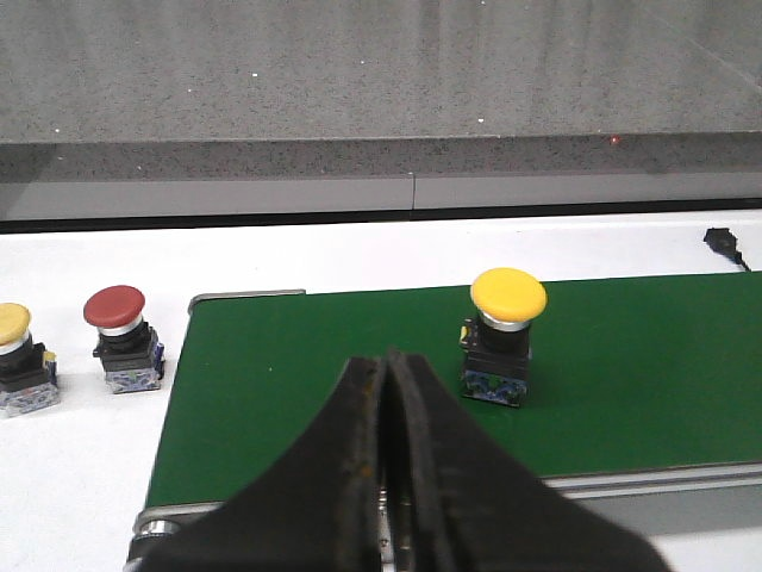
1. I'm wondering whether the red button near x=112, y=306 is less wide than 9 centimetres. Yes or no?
yes
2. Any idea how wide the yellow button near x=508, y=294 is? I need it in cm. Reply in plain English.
Best guess: 4.0 centimetres.
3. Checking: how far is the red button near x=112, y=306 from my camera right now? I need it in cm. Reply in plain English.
About 38.8 centimetres from the camera.
